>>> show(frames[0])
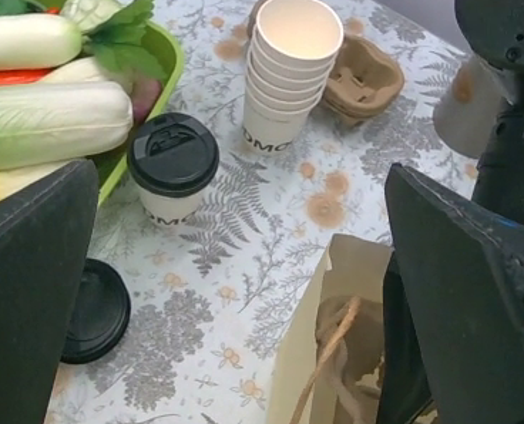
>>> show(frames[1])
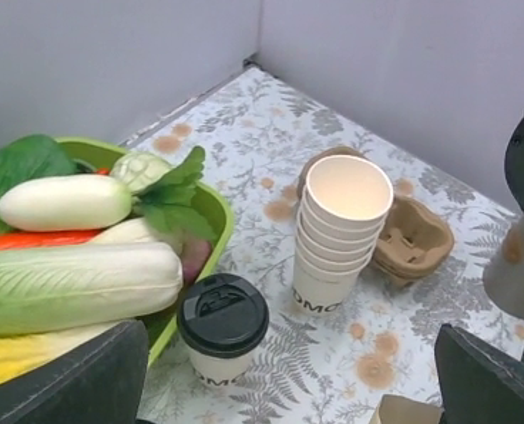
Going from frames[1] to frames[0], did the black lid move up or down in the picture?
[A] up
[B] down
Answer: [A] up
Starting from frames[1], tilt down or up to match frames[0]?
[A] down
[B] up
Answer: [A] down
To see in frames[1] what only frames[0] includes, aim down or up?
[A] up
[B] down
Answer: [B] down
